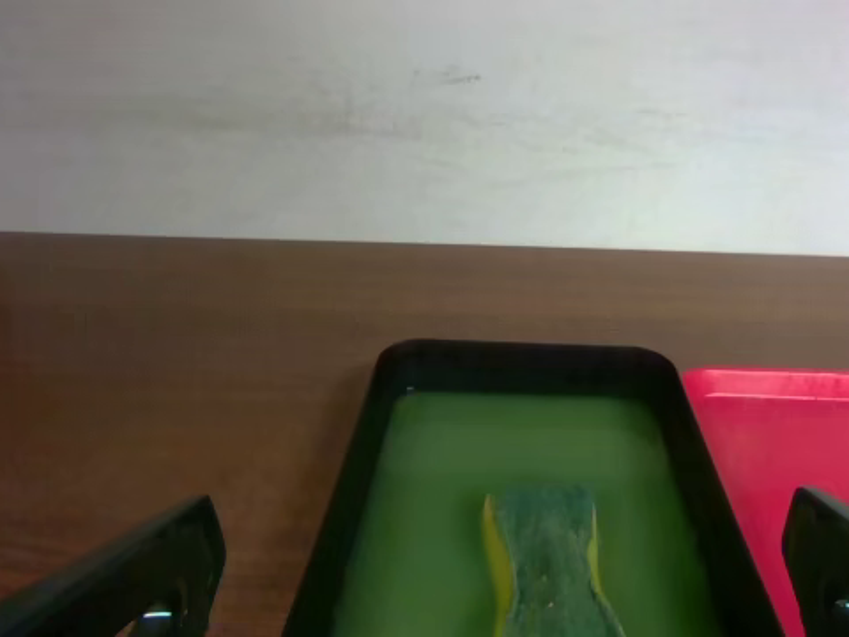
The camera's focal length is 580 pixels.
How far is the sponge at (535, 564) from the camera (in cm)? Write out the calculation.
True span ≈ 4.7 cm
Edge pixels: (491, 570), (596, 557)
Apparent span = sqrt((596 - 491)^2 + (570 - 557)^2) = 106 px
Depth = focal length * true span / apparent span = 580 * 4.7 / 106 = 25.7 cm
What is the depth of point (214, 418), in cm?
36.6
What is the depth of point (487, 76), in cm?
54.8
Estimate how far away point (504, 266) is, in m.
0.582
